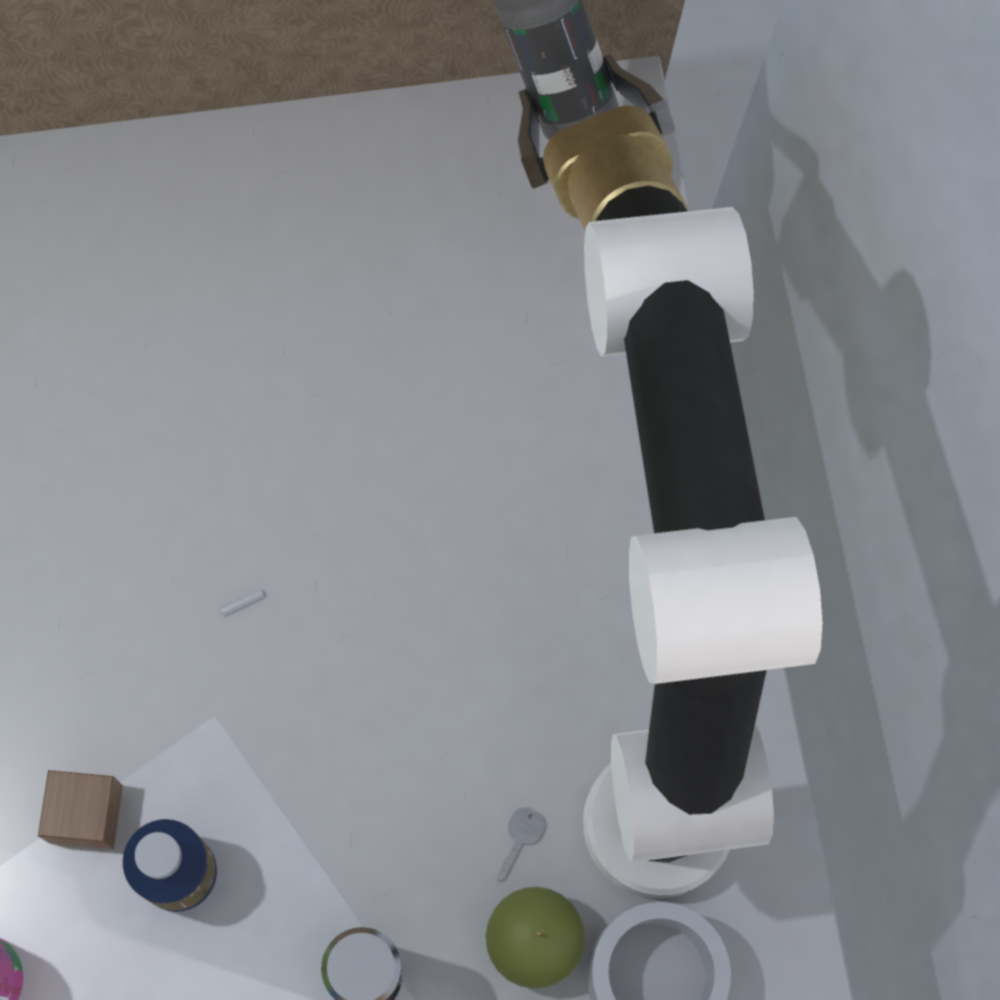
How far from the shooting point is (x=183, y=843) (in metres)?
1.318

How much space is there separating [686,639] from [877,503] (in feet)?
1.833

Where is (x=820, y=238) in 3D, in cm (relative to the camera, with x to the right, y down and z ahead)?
(26.9, -21.9, 159.9)

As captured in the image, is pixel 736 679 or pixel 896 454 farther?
pixel 896 454

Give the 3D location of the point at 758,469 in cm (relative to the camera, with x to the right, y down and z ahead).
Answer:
(26.4, -3.1, 195.1)

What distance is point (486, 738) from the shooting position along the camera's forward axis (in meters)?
1.448

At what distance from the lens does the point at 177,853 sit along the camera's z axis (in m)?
1.295

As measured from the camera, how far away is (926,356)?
1366 millimetres

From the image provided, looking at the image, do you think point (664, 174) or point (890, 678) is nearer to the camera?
point (664, 174)

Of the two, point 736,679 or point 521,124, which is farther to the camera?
point 521,124

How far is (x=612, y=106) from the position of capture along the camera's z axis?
1.439 metres

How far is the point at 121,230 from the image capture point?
61.23 inches

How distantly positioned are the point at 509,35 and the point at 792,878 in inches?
25.99

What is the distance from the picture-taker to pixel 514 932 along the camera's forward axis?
4.415 ft

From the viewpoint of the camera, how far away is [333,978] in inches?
49.70

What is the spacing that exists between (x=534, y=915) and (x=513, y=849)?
0.268ft

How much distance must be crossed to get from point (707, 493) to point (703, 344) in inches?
4.25
